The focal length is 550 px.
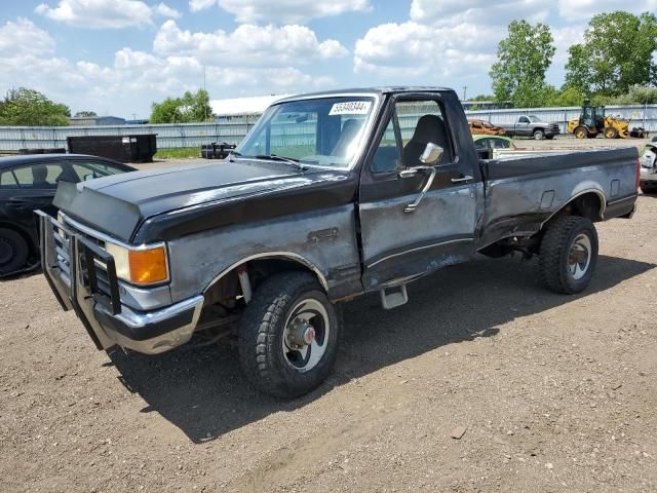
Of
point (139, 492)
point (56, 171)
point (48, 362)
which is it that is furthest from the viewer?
point (56, 171)

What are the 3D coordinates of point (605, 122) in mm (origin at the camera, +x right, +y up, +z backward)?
(18069, 8079, -36156)

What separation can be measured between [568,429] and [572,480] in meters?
0.52

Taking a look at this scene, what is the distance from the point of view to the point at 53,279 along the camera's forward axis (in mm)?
4176

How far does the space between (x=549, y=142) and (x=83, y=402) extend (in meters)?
35.3

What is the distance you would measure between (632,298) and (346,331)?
3.10 m

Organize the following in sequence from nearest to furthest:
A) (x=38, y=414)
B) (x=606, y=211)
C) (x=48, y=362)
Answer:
1. (x=38, y=414)
2. (x=48, y=362)
3. (x=606, y=211)

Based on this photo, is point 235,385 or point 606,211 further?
point 606,211

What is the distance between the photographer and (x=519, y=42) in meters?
68.8

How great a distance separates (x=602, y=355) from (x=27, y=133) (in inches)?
1358

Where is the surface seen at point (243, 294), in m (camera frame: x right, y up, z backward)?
(-0.57, -0.32, -3.72)

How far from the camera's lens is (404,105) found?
456cm

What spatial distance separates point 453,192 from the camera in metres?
4.70

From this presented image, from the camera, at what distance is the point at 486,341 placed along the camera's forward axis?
15.6ft

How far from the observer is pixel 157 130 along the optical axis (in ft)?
108

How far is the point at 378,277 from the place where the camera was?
4277 mm

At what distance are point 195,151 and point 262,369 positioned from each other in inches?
1163

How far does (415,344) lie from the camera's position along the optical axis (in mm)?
4715

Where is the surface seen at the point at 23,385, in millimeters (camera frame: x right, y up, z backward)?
(-2293, -1044, -4156)

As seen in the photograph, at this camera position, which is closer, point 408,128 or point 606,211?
point 408,128

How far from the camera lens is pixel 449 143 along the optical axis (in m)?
4.87

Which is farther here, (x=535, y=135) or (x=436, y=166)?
(x=535, y=135)

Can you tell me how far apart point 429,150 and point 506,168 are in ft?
4.18
